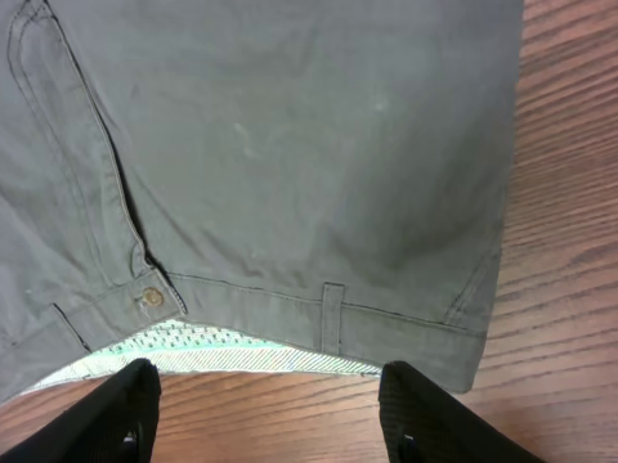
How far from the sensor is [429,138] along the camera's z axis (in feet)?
0.68

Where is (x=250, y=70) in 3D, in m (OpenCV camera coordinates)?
(-0.031, -0.084, 0.215)

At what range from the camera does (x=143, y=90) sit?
22.8 centimetres

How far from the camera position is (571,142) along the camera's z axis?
0.20 m

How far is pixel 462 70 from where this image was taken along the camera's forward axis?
19.5 cm

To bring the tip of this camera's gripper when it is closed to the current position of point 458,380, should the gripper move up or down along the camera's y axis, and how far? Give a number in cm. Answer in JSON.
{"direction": "down", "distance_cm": 4.9}

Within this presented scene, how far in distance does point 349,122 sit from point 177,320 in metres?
0.17

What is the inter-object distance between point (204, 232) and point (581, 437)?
0.24 metres

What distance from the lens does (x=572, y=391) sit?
238 millimetres

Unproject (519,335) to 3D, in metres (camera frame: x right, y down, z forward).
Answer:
(0.112, 0.055, 0.234)

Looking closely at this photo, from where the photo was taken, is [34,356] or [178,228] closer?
[178,228]

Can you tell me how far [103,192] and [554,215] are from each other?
0.25m

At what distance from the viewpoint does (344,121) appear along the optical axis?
21.1 cm

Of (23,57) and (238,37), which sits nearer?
(238,37)

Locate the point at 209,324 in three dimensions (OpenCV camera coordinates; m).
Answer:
(-0.064, 0.060, 0.263)

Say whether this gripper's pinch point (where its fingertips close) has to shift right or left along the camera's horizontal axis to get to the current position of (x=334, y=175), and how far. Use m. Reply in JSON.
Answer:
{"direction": "right", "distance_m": 0.022}

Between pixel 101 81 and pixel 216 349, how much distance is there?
0.18 metres

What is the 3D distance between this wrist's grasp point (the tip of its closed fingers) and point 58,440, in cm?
4.7

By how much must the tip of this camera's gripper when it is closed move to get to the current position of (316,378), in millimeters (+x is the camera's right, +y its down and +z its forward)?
(14, 62, 181)

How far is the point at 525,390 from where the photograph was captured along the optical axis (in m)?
0.24

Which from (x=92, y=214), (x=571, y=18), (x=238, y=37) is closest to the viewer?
(x=571, y=18)

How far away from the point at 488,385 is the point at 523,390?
0.02 m

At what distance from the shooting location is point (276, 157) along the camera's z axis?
0.740 feet

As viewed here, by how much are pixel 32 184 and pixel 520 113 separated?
29.0cm

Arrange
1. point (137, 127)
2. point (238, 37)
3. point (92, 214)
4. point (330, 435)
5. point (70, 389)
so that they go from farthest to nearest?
point (70, 389), point (330, 435), point (92, 214), point (137, 127), point (238, 37)

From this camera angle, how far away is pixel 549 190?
206mm

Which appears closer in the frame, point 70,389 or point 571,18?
point 571,18
